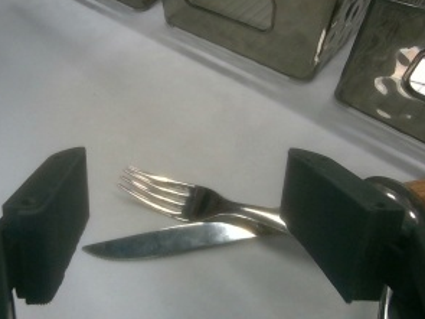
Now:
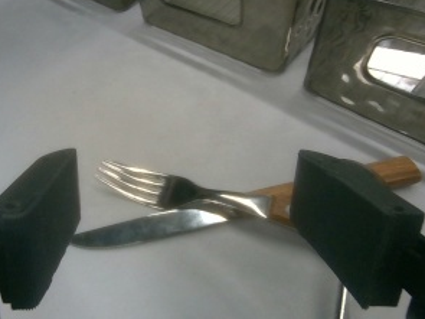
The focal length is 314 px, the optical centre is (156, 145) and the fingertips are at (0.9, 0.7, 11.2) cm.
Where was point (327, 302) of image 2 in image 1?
out of view
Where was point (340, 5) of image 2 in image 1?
[384, 13]
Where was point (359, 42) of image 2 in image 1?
[401, 53]
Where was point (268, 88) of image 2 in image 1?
[296, 97]
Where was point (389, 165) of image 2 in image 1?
out of view
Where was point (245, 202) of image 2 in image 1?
[272, 217]
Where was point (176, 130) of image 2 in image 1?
[200, 138]
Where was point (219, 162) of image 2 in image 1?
[245, 173]
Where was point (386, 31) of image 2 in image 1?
out of view
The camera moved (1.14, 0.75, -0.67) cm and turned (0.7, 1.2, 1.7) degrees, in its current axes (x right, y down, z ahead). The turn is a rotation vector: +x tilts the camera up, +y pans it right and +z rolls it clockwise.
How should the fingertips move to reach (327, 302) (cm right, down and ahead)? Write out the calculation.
Same point in image 1: out of view, so can't triangulate
Depth ≈ 15.0 cm
Right of the camera ≈ 8.3 cm
Down from the camera ≈ 7.6 cm
From the fingertips = (right, down, depth) − fingertips = (8.3, 7.6, 15.0) − (0.9, 0.7, 11.2) = (7.4, 6.9, 3.8) cm
Is that point where the fingertips would close? no
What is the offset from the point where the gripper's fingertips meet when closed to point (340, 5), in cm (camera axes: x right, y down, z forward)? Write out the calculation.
Same point in image 1: (384, 13)
Lens distortion: small
Without the rotation = (384, 13) rotated by (-0.7, -1.2, -1.7) degrees = (369, 13)
Shift in x = 369 − 340 = 29 px
Pixels from centre = 369 − 156 = 213 px
Depth = (focal length × move right − pixels from centre × move ahead) ÷ shift = (314 × 1.14 − 213 × (-0.67)) ÷ 29 = (357.96 − (-142.71)) ÷ 29 = 500.67 ÷ 29 = 17.3 cm
Right of the camera ≈ 10.3 cm
Down from the camera ≈ -7.8 cm
From the fingertips = (right, down, depth) − fingertips = (10.3, -7.8, 17.3) − (0.9, 0.7, 11.2) = (9.4, -8.5, 6.1) cm
Is that point where the fingertips would close? no
